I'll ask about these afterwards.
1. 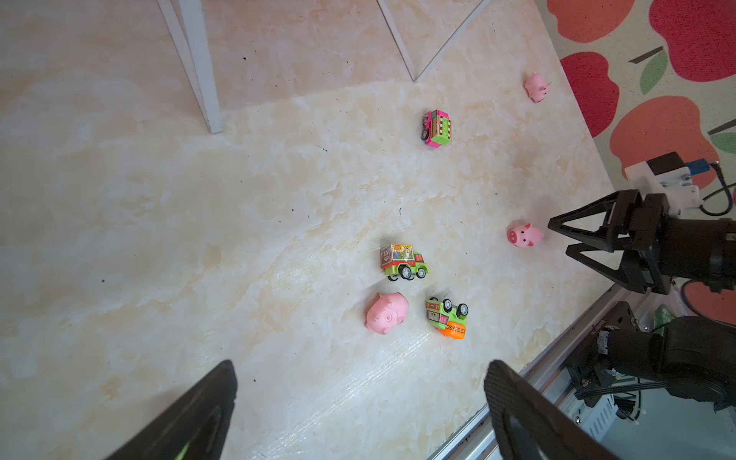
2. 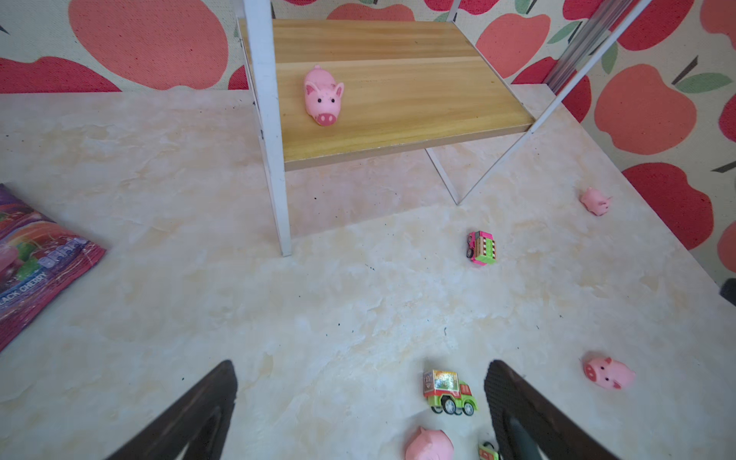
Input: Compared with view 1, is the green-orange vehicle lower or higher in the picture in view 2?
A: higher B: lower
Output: B: lower
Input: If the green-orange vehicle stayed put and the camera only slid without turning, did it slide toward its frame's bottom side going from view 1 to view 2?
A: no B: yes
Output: A: no
